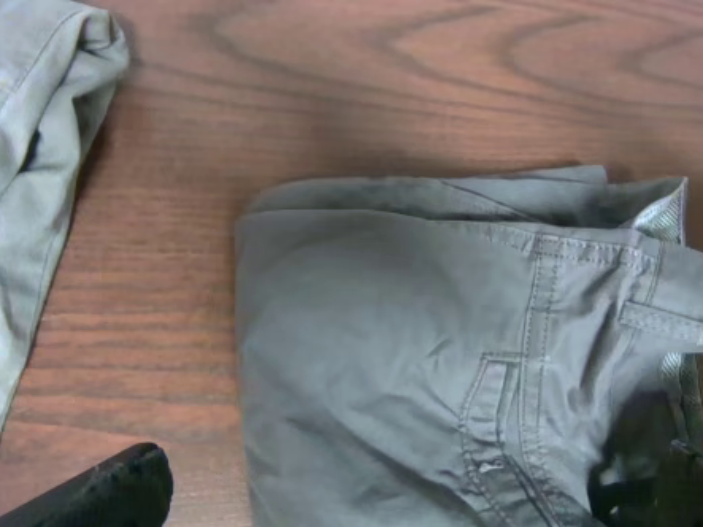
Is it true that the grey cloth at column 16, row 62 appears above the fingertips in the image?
yes

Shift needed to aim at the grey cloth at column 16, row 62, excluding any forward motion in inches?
left: 7.4 in and up: 2.4 in

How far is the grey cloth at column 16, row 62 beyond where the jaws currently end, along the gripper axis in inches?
7.5 in

